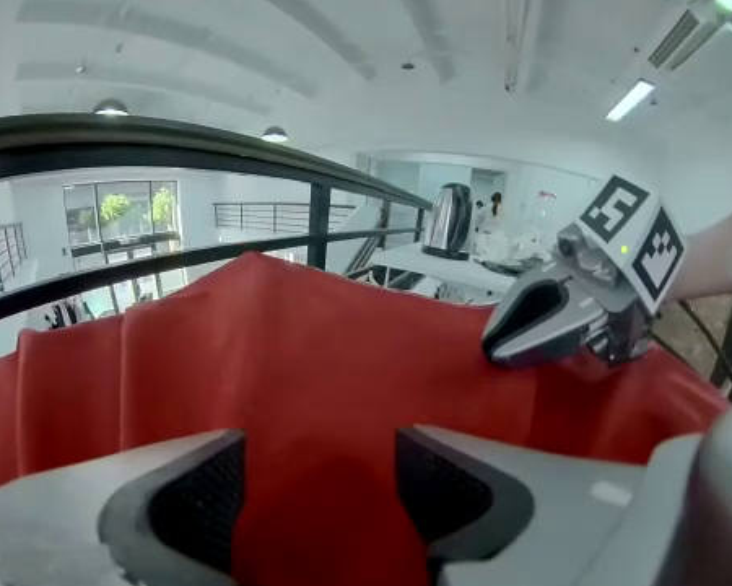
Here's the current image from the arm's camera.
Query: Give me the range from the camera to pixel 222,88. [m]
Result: 3.58
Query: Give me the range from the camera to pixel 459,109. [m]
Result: 3.90
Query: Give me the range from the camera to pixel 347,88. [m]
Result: 4.31
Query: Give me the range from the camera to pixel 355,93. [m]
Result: 4.31
